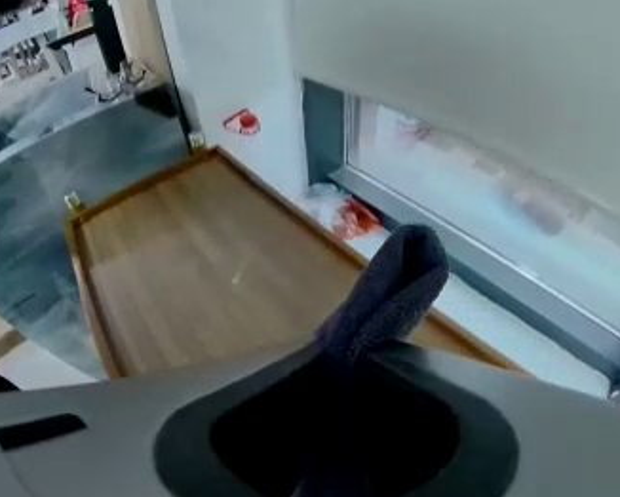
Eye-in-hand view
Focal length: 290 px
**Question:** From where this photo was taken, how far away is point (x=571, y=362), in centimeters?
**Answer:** Close to 45.2 cm.

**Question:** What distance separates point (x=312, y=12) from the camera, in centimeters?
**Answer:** Estimated at 39.8 cm.

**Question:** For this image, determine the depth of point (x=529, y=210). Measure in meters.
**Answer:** About 0.674 m.

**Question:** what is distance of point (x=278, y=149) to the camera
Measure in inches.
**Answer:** About 26.2 in.

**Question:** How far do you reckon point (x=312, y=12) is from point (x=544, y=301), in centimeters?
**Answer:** About 74.3 cm apart.

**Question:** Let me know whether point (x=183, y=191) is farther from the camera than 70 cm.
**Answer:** No

